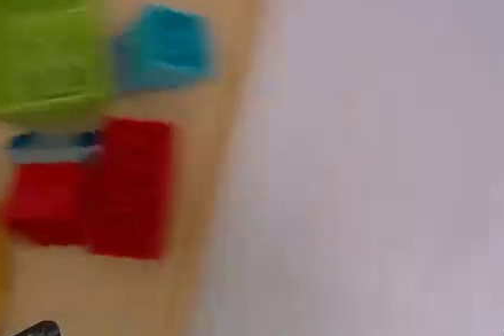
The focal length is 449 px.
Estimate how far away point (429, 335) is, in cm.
21.9
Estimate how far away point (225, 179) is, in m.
0.230
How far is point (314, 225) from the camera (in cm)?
22.7
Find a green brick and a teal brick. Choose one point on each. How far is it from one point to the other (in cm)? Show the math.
Green brick: at (30, 38), depth ~ 21.7 cm
Teal brick: at (164, 47), depth ~ 21.4 cm
Difference across the image ~ 6.7 cm
Depth difference = 21.7 - 21.4 = 0.3 cm
Distance = sqrt(difference across the image**2 + depth difference**2) = sqrt(6.7**2 + 0.3**2) = 6.7 cm
